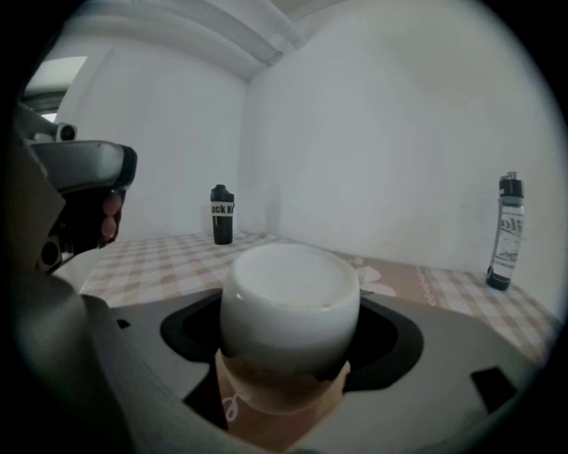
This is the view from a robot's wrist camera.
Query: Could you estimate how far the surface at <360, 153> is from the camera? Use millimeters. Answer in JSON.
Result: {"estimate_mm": 357}
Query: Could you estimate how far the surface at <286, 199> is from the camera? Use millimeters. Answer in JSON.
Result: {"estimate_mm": 559}
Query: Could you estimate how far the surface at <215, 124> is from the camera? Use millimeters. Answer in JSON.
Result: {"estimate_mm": 616}
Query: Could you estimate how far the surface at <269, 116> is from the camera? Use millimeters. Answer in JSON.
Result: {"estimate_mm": 581}
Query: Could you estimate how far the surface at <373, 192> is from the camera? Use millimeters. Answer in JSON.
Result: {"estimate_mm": 351}
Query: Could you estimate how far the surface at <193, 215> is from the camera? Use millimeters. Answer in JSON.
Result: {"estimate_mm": 615}
